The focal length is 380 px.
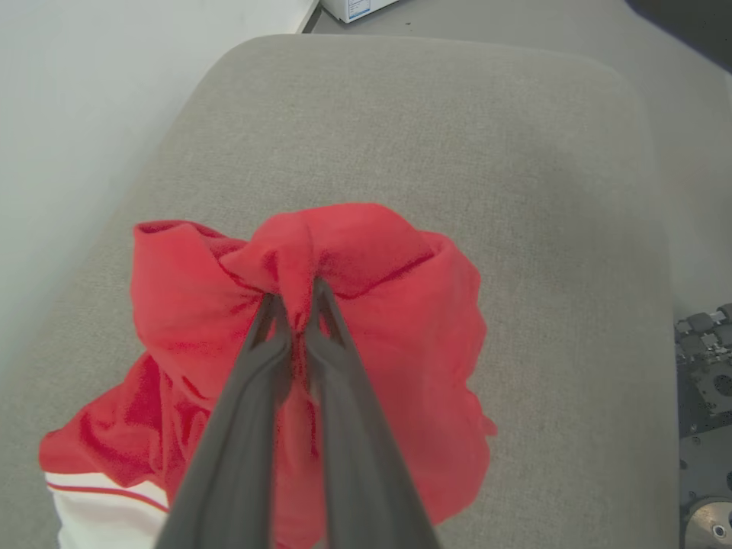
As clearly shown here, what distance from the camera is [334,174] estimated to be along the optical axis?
13.99 inches

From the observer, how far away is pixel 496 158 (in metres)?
0.374

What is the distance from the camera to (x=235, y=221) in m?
0.329

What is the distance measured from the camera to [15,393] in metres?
0.263

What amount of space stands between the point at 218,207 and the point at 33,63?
0.278m

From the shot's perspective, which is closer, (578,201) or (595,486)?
(595,486)

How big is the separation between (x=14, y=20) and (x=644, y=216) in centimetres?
64.4

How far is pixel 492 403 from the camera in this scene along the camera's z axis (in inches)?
10.47

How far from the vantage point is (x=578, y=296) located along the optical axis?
1.032ft

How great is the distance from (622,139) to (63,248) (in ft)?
2.216

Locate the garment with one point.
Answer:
(357, 335)

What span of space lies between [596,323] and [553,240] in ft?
0.246

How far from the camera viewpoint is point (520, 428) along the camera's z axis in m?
0.262

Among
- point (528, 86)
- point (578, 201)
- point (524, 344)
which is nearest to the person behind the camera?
point (524, 344)

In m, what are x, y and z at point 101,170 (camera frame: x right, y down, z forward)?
(-0.369, -0.146, 0.467)

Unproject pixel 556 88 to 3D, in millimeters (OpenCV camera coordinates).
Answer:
(208, -205, 424)

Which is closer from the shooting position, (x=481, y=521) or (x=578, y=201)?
(x=481, y=521)

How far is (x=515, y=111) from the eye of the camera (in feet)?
1.333
